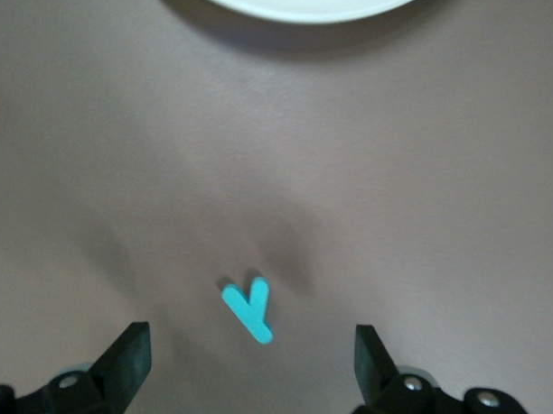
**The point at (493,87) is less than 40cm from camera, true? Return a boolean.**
True

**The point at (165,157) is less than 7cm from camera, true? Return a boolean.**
False

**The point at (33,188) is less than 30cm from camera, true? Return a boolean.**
True

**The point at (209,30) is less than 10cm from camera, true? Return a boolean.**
False

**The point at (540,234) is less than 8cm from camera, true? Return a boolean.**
False

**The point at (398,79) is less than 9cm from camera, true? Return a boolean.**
False

